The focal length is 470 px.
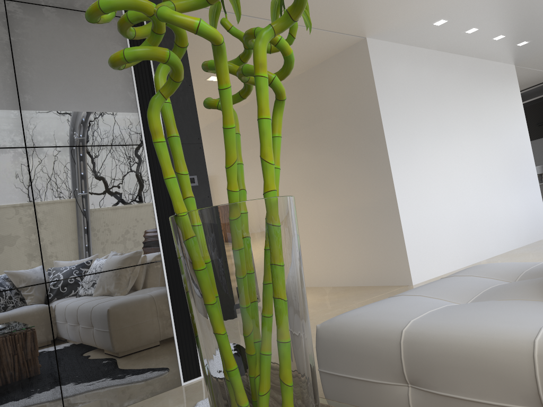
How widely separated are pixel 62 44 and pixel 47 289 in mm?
1481

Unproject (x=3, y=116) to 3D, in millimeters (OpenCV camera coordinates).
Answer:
(-1497, -484, 2627)

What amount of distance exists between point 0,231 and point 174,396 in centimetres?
138

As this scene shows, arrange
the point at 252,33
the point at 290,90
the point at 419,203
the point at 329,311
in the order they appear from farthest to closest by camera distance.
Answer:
the point at 290,90
the point at 419,203
the point at 329,311
the point at 252,33

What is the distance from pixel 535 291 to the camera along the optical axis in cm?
183

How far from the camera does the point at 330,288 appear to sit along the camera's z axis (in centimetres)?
616

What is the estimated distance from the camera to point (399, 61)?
580 cm

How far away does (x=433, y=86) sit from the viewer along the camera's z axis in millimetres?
6194

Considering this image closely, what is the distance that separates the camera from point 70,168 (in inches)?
111

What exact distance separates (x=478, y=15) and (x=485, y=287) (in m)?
4.35

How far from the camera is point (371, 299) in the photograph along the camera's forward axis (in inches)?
192

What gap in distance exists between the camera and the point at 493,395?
141cm

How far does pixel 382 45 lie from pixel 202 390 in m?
4.47

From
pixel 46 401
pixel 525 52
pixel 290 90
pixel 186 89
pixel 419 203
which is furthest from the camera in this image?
pixel 525 52

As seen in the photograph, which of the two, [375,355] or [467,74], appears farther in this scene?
[467,74]

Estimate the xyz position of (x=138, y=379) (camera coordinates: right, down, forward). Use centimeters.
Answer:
(-81, 108, 287)

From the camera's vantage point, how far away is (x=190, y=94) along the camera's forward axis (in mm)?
3396

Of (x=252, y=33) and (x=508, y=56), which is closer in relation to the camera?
(x=252, y=33)

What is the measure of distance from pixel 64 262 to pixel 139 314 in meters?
0.55

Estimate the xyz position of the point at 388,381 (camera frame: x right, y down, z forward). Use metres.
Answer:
(0.43, 0.66, 1.73)

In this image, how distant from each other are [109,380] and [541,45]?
7.37 m

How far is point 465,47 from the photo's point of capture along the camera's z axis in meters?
6.49

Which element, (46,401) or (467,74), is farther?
(467,74)
